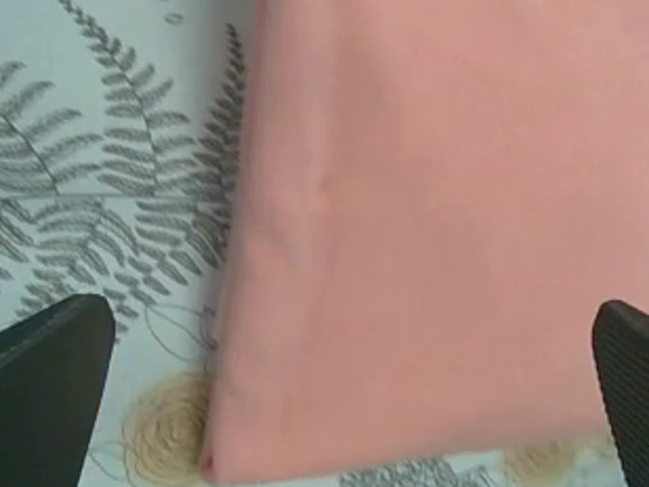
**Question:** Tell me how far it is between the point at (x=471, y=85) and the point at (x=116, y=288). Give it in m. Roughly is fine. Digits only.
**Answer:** 0.11

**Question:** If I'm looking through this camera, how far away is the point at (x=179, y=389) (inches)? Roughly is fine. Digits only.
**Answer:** 10

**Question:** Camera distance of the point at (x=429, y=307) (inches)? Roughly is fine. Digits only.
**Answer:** 10

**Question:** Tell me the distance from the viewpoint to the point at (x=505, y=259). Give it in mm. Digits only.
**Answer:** 244

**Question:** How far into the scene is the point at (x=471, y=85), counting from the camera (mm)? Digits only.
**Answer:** 218

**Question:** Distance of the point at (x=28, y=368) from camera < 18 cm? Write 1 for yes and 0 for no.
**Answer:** 1

